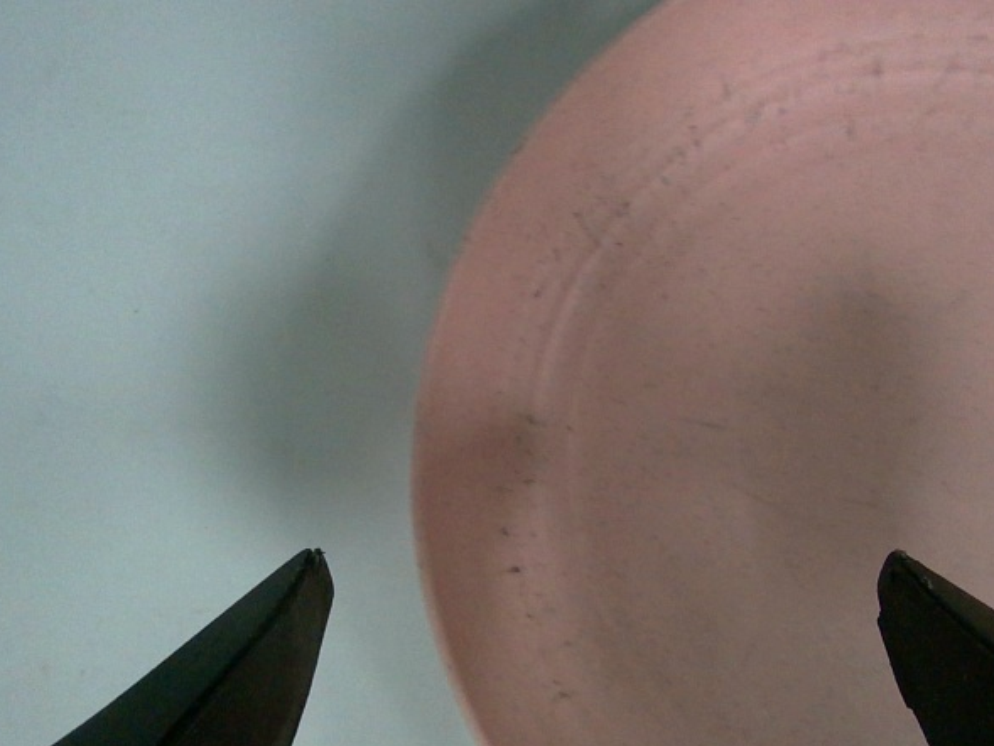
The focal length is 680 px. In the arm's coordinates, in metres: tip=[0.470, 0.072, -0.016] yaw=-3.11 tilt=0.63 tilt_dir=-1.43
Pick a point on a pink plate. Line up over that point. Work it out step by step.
Pink plate: pixel (748, 424)
Going straight down, the gripper lands at: (582, 531)
Gap right in the picture ~ 0.040 m
Gap up in the picture ~ 0.026 m
Picture right, in the arm's axes = (cos(yaw), sin(yaw)) = (cos(-3.11), sin(-3.11)) = (-1.000, -0.032)
Picture up, in the arm's axes = (-sin(yaw), cos(yaw)) = (0.032, -1.000)
Move = gap right * picture right + gap up * picture up = 0.040 * (-1.000, -0.032) + 0.026 * (0.032, -1.000) = (-0.039, -0.027) m
New position = tip + move = (0.470, 0.072) + (-0.039, -0.027) = (0.431, 0.045) m
Distance to move = sqrt((-0.039)**2 + (-0.027)**2) = 0.047 m
Lined up to begin with (within 0.02 m)? 0.047 >= 0.02, so no
